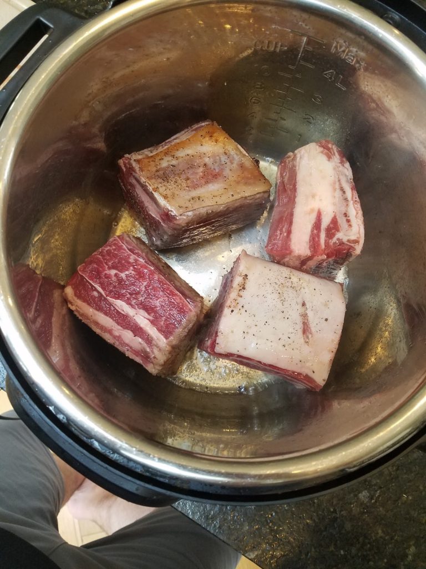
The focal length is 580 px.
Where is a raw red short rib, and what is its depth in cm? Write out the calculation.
Position in the image: (193, 186)
Endpoints: (123, 192), (267, 181)
Apparent size = sqrt((267 - 123)^2 + (192 - 181)^2) = 144 px
True size: about 9.3 cm
Distance from the camera = focal length * true size / apparent size = 580 * 9.3 / 144 = 37.5 cm
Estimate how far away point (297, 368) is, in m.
0.345
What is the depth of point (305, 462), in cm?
27.5
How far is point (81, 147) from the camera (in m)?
0.354
